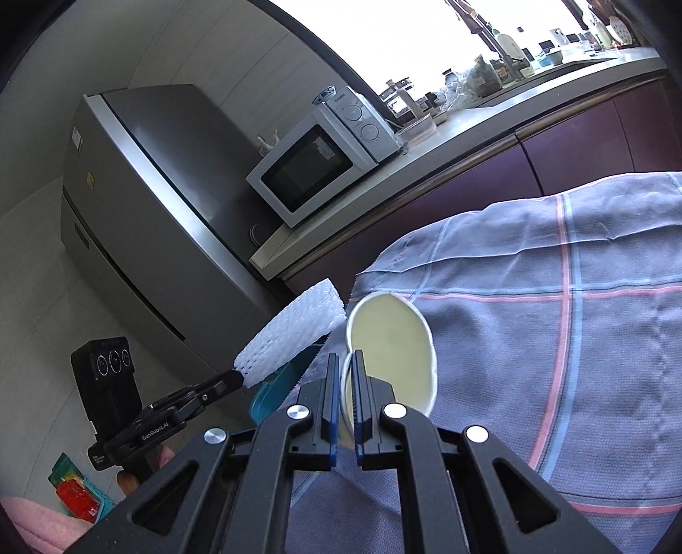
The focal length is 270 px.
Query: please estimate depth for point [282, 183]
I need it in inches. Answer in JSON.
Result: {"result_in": 32.5}
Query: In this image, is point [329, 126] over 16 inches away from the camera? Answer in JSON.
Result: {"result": true}
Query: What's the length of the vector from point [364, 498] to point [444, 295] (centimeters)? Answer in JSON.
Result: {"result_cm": 20.3}
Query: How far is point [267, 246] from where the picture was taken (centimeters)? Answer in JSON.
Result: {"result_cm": 82.3}
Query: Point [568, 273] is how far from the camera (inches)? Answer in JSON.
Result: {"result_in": 6.6}
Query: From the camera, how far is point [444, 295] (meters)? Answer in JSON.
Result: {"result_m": 0.258}
